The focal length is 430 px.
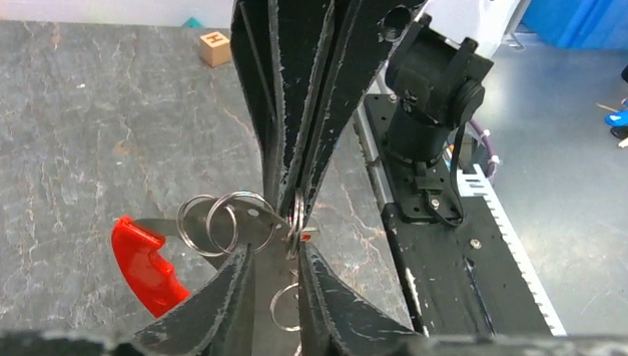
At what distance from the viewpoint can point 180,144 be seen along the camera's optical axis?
468mm

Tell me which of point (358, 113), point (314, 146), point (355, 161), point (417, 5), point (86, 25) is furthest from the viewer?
point (86, 25)

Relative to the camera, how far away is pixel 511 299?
39.7 centimetres

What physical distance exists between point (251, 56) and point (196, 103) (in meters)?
0.377

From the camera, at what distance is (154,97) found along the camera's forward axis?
513 millimetres

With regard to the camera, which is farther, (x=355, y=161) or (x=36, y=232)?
(x=355, y=161)

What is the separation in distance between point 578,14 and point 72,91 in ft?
2.373

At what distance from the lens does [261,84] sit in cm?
16.2

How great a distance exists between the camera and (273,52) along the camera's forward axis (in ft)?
0.400

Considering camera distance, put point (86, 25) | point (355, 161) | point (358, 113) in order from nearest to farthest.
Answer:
point (355, 161), point (358, 113), point (86, 25)

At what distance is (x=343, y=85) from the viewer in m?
0.129

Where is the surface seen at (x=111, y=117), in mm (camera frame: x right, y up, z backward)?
(-230, 68, -478)

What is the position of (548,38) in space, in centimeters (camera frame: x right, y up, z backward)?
(37.7, 22.4, -73.8)

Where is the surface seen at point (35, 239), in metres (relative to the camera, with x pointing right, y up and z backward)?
(-0.246, -0.054, -0.361)

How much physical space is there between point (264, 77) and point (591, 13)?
0.726 m

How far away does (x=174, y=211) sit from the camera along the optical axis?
0.406 metres

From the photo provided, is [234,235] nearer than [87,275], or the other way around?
[234,235]

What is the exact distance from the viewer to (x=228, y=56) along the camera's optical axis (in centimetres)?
58.3

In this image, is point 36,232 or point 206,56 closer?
point 36,232

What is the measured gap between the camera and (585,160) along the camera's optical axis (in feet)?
1.809

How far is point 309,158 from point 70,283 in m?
0.296

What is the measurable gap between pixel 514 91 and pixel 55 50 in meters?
0.625

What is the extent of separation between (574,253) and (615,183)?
0.466 feet
